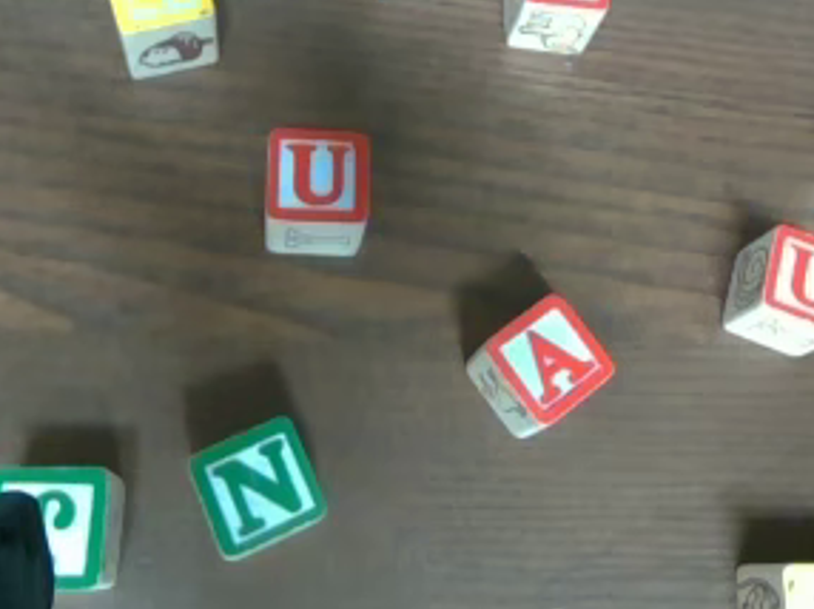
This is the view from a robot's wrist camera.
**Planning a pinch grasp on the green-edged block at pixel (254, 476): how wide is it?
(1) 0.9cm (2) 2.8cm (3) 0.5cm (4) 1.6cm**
2

